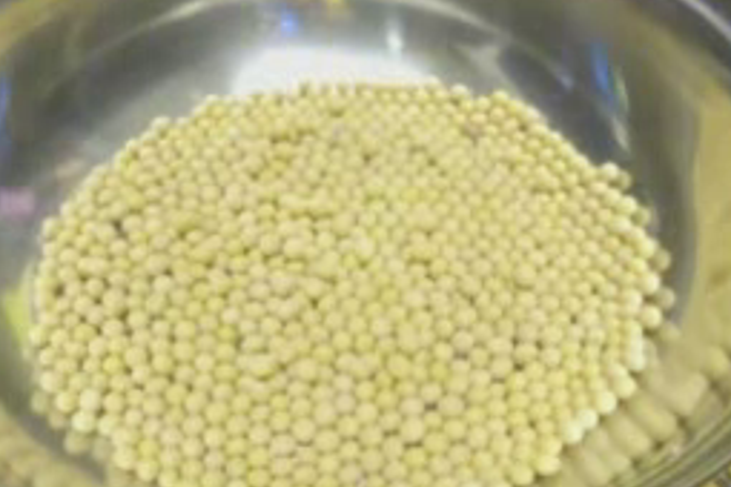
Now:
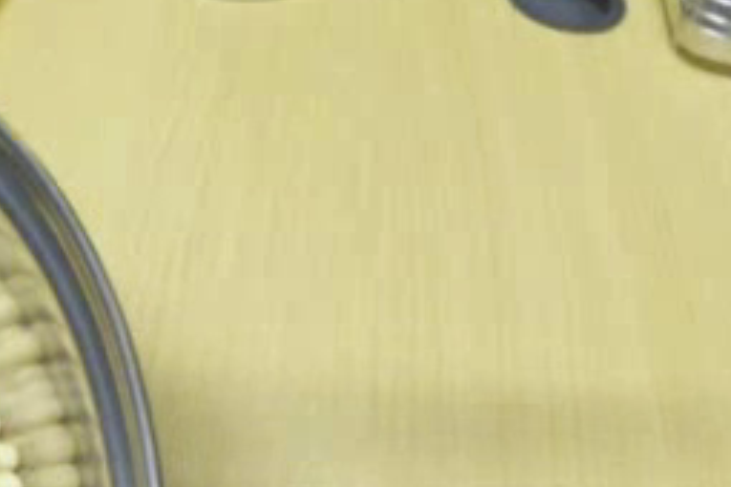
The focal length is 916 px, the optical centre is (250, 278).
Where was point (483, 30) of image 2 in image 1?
out of view
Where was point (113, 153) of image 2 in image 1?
hidden
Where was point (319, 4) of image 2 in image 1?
out of view
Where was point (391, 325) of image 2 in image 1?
out of view
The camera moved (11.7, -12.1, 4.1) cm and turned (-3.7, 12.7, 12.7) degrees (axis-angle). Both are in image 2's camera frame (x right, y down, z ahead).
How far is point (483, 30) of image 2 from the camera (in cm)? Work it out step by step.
In image 1: out of view, so can't triangulate
Estimated depth ≈ 38.5 cm
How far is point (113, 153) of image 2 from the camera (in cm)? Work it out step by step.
In image 1: hidden, so can't triangulate
Estimated depth ≈ 34.3 cm
